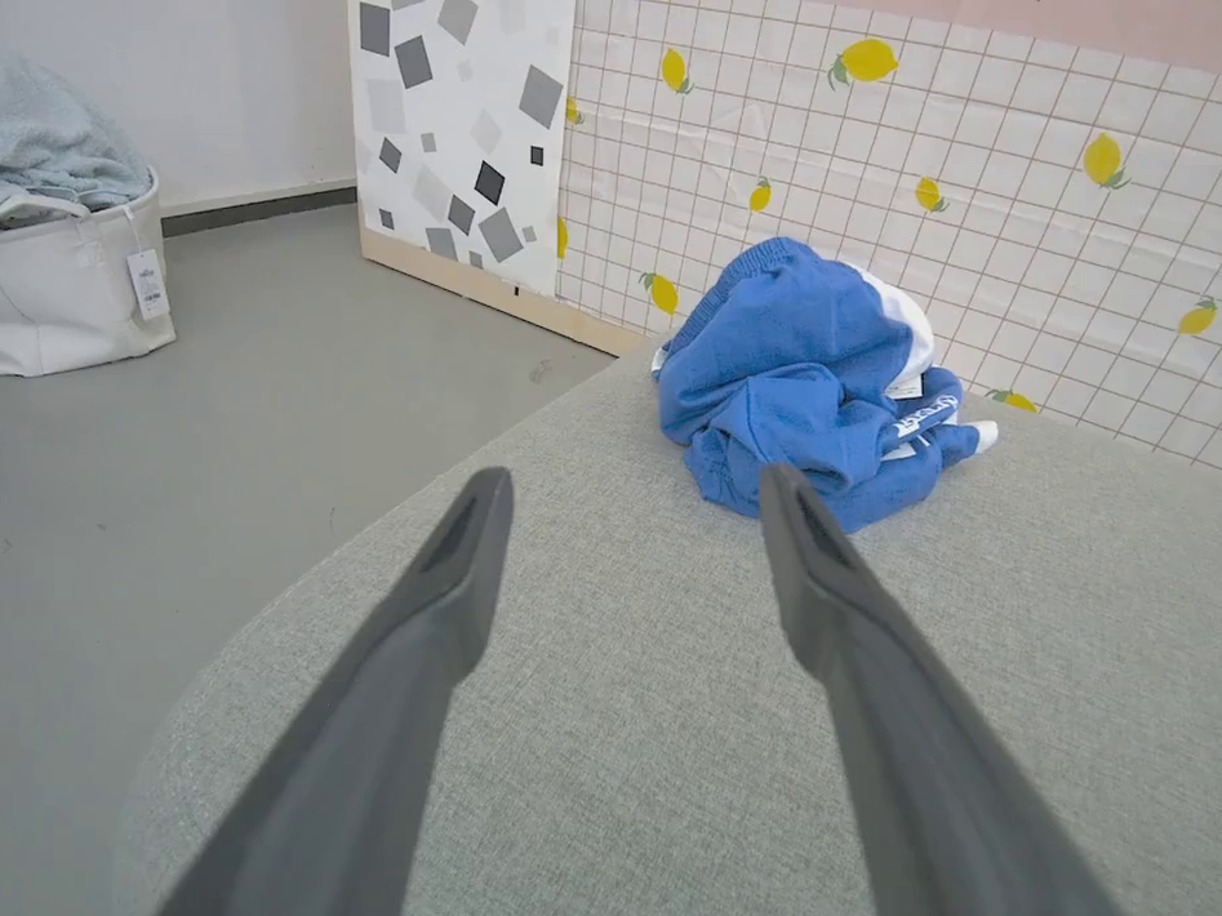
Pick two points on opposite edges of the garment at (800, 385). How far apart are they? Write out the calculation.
Actual size ≈ 15.2 cm
Endpoints: (724, 269), (886, 516)
Apparent size = √((886 - 724)² + (516 - 269)²) = 295 px
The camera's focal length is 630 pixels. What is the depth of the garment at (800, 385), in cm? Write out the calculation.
Distance from the camera = focal length × actual size / apparent size = 630 × 15.2 / 295 = 32.5 cm
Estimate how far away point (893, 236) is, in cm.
89.0
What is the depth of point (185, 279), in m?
1.390
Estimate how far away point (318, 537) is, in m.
0.797
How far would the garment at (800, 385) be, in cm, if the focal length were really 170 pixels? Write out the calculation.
Distance from the camera = focal length × actual size / apparent size = 170 × 15.2 / 295 = 8.8 cm
